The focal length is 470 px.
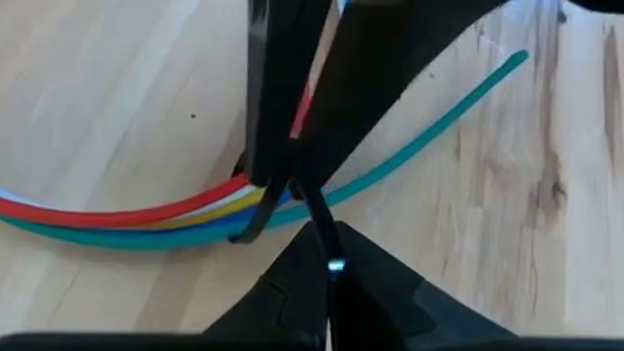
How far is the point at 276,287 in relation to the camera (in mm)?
71

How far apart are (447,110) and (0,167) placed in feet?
0.574

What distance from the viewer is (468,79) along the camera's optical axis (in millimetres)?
222

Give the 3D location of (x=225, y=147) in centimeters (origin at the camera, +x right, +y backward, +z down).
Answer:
(-3.2, -17.1, -1.0)

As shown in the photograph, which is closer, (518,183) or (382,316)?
(382,316)

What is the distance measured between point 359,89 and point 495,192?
4.56 inches

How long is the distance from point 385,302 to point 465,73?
0.179 meters

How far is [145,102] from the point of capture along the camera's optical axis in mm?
168

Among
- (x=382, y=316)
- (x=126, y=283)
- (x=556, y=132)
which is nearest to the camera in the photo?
(x=382, y=316)

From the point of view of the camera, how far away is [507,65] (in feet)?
0.760

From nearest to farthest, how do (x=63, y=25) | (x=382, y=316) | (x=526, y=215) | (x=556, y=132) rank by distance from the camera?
1. (x=382, y=316)
2. (x=63, y=25)
3. (x=526, y=215)
4. (x=556, y=132)

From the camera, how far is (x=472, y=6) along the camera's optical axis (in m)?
0.101

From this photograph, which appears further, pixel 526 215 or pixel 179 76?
pixel 526 215

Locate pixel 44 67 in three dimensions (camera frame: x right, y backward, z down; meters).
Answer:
(-0.097, -0.161, -0.039)

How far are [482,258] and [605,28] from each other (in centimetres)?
16.9

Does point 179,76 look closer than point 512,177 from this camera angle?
Yes

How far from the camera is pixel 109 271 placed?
0.142 metres

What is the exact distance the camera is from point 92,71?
0.166 m

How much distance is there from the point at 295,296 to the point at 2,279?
110mm

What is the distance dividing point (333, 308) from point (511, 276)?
0.411 feet

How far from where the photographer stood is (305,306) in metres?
0.066

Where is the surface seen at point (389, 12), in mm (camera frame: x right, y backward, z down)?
(17, -103, -36)

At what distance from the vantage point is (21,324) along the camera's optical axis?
5.08 inches
